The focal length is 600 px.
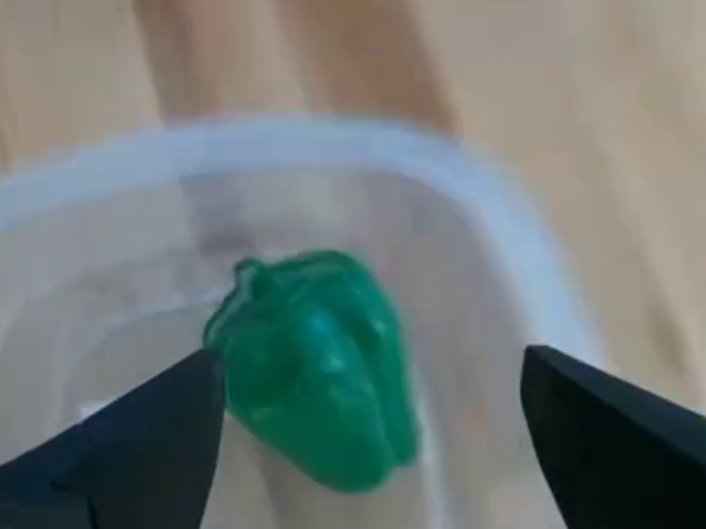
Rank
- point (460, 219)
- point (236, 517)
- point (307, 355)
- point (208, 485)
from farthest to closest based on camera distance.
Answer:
point (460, 219)
point (236, 517)
point (307, 355)
point (208, 485)

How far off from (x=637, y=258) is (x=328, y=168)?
9.7 centimetres

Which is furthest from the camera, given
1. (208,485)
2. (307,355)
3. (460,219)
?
(460,219)

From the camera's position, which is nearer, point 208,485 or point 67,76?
point 208,485

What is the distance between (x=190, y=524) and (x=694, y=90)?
195mm

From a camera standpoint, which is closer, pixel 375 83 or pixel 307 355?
pixel 307 355

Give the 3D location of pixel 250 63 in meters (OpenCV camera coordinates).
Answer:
(-0.032, -0.062, 0.183)

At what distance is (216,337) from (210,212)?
4.5 centimetres

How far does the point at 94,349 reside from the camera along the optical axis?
0.541 feet

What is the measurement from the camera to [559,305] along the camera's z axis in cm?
17.9

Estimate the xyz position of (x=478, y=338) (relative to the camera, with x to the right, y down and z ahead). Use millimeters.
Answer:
(36, 22, 175)

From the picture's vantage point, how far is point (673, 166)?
0.190m

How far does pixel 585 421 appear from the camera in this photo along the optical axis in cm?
8.5

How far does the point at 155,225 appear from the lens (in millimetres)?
172

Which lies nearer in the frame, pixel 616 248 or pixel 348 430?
pixel 348 430

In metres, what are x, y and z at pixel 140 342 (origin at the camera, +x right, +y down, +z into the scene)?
(-0.061, 0.022, 0.166)

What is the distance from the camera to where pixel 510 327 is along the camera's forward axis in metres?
0.177

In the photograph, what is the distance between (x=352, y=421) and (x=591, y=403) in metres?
0.063

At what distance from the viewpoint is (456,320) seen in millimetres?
176

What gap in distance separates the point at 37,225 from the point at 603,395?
15.6 centimetres

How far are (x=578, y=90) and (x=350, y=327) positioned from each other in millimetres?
113

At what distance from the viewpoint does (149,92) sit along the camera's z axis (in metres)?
0.179

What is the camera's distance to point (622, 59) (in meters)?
0.195
